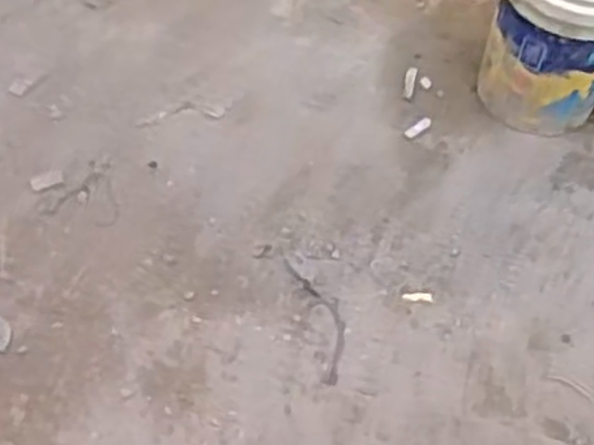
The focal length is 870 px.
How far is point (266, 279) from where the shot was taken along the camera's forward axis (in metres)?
1.758

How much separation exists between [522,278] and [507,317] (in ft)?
0.288

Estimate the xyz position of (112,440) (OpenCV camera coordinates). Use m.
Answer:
(-0.333, 0.396, 1.572)

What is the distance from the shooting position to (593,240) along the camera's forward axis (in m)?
1.701

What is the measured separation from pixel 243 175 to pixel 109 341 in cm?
44.7

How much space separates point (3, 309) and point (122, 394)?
0.995 ft

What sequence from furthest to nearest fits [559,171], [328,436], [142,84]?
[142,84] → [559,171] → [328,436]

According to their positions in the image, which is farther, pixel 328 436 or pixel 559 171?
pixel 559 171

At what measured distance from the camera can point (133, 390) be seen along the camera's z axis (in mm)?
1631

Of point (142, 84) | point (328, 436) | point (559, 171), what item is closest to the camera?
point (328, 436)

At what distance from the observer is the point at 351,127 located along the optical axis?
1.897 meters

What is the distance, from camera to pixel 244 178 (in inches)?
73.29

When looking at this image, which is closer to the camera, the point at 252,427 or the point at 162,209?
the point at 252,427

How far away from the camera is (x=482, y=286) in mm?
1705

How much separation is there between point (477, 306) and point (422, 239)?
18.2 centimetres

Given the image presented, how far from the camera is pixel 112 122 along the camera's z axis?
6.385ft

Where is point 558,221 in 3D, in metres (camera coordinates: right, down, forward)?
(0.529, -0.003, 1.733)

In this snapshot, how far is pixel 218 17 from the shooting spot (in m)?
2.085

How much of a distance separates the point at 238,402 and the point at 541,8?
932mm

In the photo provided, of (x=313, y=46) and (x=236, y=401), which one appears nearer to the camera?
(x=236, y=401)

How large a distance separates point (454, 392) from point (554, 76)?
2.166 feet

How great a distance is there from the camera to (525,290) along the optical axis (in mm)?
1683

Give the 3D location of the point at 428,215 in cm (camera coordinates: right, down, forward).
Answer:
(27.3, -1.3, 178.4)
